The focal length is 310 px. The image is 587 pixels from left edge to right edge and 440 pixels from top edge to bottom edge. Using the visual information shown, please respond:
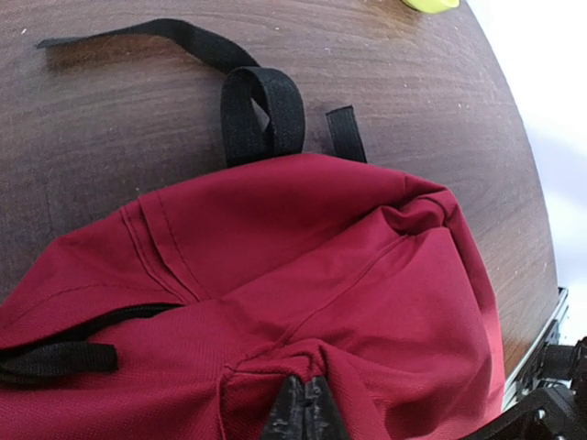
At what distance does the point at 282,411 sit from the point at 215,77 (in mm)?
210

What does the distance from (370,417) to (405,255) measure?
9.4 cm

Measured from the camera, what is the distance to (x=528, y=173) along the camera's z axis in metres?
0.431

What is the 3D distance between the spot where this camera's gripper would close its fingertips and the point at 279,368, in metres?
0.014

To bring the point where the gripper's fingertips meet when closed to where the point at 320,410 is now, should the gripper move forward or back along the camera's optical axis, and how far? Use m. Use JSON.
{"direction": "back", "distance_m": 0.022}

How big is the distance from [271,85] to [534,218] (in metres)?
0.488

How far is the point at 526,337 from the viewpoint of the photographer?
1.206ft

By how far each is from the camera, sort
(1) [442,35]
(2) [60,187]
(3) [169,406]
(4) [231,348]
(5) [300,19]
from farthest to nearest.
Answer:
(1) [442,35] > (5) [300,19] > (2) [60,187] > (4) [231,348] > (3) [169,406]

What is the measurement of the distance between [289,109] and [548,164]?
0.564 metres

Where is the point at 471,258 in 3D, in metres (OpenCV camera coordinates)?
(0.113, 0.020, 0.184)

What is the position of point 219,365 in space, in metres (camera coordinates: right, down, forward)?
(-0.032, 0.054, 0.111)

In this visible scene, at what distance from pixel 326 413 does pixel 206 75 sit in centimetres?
21.5

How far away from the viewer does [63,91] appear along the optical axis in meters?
0.147

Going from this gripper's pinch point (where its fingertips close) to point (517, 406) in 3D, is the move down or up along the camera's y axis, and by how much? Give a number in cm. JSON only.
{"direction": "down", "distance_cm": 2.8}

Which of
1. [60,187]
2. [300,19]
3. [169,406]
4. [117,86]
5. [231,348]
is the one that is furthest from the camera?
[300,19]

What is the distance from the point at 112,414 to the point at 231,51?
22.2cm

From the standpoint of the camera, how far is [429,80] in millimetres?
319

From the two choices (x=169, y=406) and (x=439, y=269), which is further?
(x=439, y=269)

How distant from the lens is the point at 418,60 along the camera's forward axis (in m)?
0.317

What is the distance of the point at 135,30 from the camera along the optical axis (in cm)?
16.9

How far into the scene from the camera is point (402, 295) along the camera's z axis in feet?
0.462

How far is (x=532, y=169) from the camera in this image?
1.463ft

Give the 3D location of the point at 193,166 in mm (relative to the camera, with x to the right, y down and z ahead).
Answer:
(-69, -40, 185)

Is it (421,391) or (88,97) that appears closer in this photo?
(421,391)

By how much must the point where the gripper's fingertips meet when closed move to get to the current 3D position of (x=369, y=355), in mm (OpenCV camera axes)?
(28, 2, 31)

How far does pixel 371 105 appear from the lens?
0.867 ft

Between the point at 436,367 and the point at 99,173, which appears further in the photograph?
the point at 99,173
